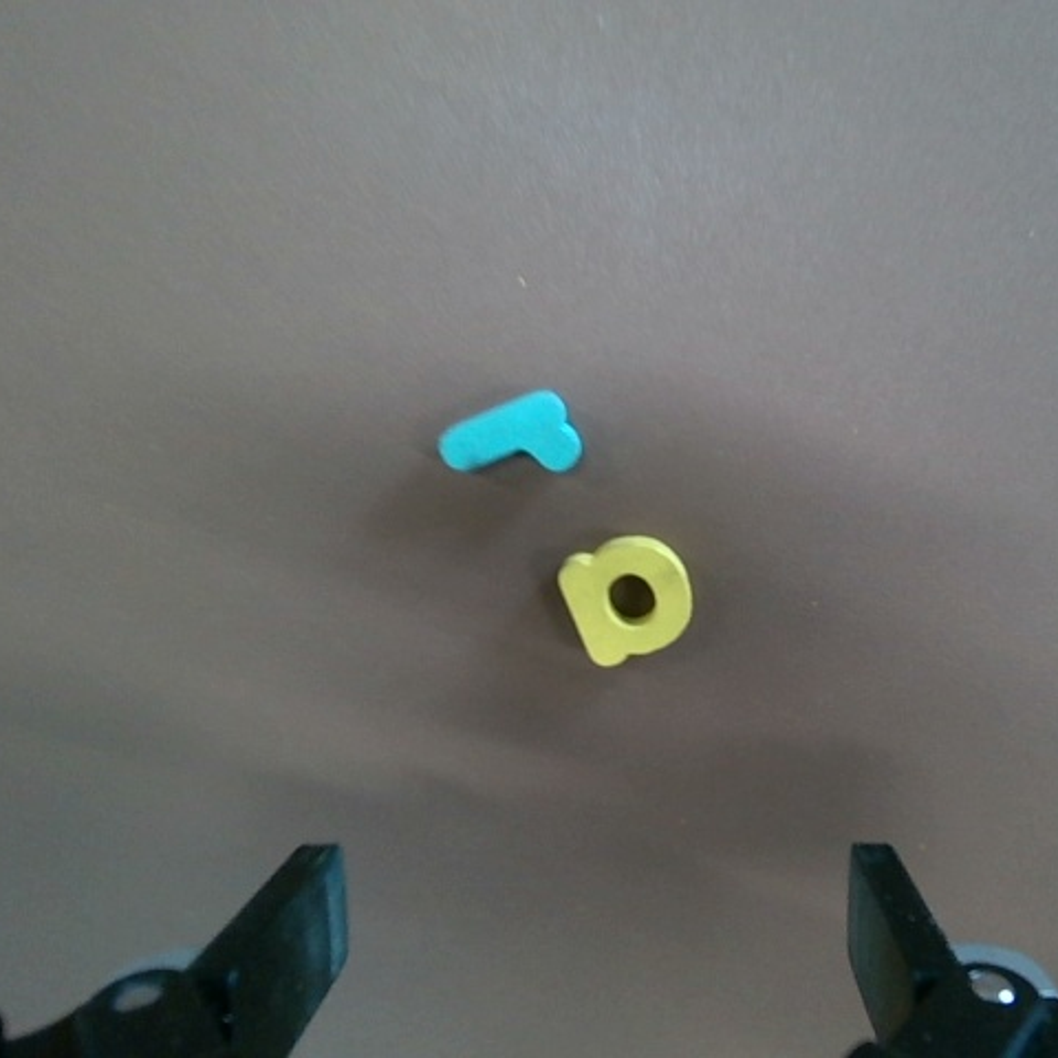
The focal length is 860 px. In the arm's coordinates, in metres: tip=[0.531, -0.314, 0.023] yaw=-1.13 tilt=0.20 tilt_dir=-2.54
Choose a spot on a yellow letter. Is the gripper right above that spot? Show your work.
Yellow letter: pixel (638, 571)
Where the gripper would land: (602, 768)
Offset right in the image ≈ 0.009 m
Offset up in the image ≈ 0.049 m
Image right, in the arm's axes = (cos(yaw), sin(yaw)) = (cos(-1.13), sin(-1.13)) = (0.427, -0.904)
Image up, in the arm's axes = (-sin(yaw), cos(yaw)) = (0.904, 0.427)
Move = offset right · image right + offset up · image up = 0.009 · (0.427, -0.904) + 0.049 · (0.904, 0.427) = (0.048, 0.013) m
New position = tip + move = (0.531, -0.314) + (0.048, 0.013) = (0.579, -0.301) m
Length of the move = √(0.048² + 0.013²) = 0.050 m
Lined up (within 0.02 m)? 0.050 ≥ 0.02, so no
